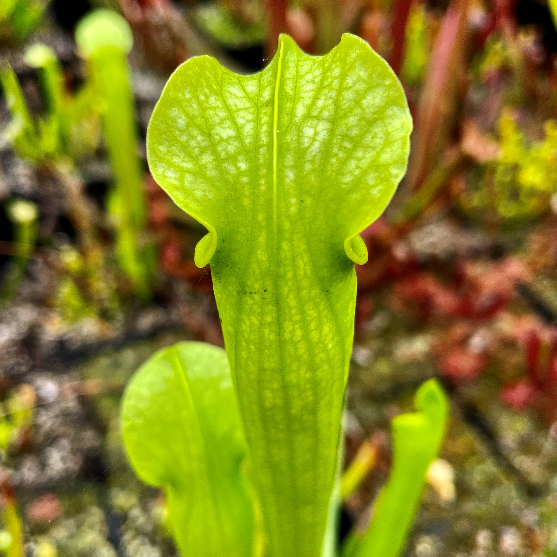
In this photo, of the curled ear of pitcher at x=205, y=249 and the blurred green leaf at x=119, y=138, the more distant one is the blurred green leaf.
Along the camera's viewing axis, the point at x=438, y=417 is 22.1 centimeters out.
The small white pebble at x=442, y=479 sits 30.3 centimeters from the camera.
